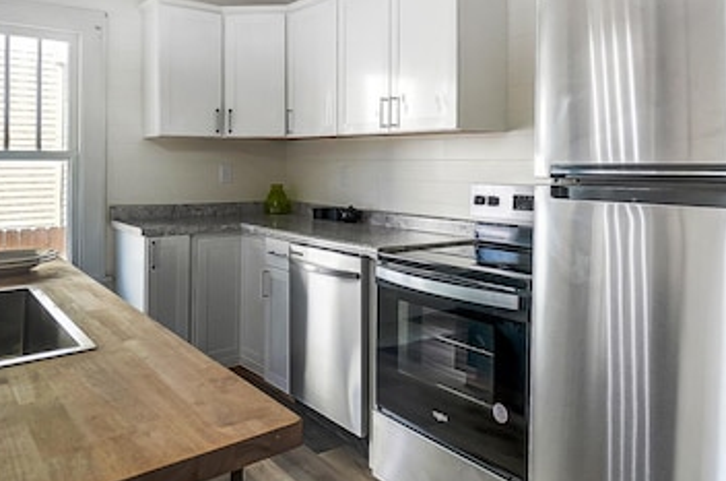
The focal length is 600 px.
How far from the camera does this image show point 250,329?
360 centimetres

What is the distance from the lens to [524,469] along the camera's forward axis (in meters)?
1.86

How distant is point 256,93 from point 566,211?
8.68 feet

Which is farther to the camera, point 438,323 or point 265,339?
point 265,339

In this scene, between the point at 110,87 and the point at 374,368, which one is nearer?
the point at 374,368

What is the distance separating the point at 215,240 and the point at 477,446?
2.11 m

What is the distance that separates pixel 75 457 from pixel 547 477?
1297mm

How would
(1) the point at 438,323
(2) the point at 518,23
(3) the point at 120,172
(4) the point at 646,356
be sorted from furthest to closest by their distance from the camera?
(3) the point at 120,172
(2) the point at 518,23
(1) the point at 438,323
(4) the point at 646,356

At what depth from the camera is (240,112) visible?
3.78 m

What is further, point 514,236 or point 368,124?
point 368,124

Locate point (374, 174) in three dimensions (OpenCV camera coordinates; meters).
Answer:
(0.08, -0.40, 3.57)

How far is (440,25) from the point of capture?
256 cm

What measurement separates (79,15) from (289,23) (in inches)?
48.4

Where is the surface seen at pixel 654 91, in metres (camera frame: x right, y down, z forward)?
(0.69, -0.35, 1.35)

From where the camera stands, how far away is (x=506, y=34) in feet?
8.80

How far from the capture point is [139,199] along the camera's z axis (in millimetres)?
3910

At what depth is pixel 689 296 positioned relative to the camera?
131 centimetres

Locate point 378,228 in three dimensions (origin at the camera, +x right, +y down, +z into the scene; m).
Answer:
(0.10, -0.08, 3.42)

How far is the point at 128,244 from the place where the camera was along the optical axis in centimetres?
362

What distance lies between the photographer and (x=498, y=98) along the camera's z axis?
8.71 feet

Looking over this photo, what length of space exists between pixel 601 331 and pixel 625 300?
0.11 m

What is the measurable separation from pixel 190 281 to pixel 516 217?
6.49 feet

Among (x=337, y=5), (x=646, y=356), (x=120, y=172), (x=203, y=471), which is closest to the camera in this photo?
(x=203, y=471)
